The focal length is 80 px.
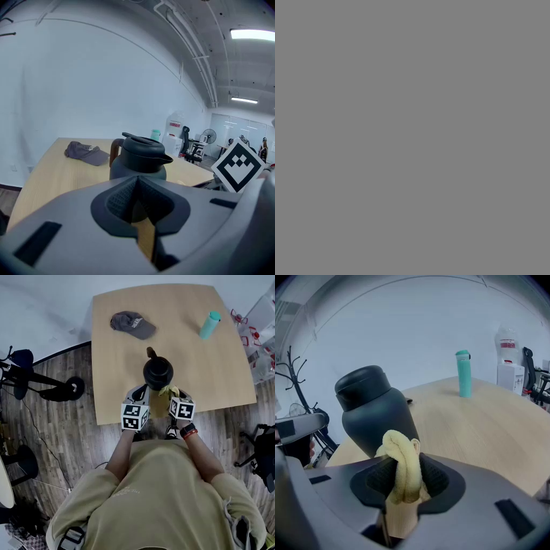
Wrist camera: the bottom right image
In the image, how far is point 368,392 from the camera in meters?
0.100

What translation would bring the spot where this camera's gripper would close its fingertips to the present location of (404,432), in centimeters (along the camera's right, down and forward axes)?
(-0.2, -2.0, 3.1)

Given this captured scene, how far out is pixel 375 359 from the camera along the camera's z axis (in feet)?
2.489

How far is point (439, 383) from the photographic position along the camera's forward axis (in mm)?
726

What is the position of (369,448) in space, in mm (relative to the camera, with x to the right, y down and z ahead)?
(-70, 59, 118)

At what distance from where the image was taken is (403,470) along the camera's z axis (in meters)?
0.085

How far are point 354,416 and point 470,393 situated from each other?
47.0 cm

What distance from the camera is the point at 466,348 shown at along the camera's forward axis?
674 mm

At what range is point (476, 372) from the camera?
0.792 meters

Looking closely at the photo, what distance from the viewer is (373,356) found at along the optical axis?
0.743 meters

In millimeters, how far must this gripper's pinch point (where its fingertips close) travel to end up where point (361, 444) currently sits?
71

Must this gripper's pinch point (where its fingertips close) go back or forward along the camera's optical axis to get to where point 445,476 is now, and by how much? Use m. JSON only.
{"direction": "back", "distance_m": 0.052}

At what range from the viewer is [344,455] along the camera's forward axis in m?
0.263

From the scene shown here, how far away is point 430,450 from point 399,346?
94.1 cm

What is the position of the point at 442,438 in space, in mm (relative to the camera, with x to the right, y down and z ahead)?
(86, 75, 223)

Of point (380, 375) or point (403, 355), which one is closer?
point (380, 375)

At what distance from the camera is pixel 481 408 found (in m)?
0.272

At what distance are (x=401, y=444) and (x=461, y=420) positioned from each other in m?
0.247

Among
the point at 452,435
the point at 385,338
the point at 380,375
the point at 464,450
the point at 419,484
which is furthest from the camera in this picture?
the point at 385,338

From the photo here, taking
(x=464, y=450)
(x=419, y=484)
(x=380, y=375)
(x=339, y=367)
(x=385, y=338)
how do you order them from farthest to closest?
(x=339, y=367), (x=385, y=338), (x=464, y=450), (x=380, y=375), (x=419, y=484)

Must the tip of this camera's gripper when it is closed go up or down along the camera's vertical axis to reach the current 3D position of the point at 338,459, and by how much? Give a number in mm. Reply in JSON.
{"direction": "down", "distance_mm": 152}

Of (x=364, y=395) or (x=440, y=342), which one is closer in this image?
(x=364, y=395)

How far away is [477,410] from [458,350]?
824 mm

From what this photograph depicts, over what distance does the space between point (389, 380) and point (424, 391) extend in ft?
1.580

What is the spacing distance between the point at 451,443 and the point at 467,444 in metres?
0.040

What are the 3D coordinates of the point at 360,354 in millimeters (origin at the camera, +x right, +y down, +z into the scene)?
(-590, -666, 715)

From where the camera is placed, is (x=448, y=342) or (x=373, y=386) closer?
(x=373, y=386)
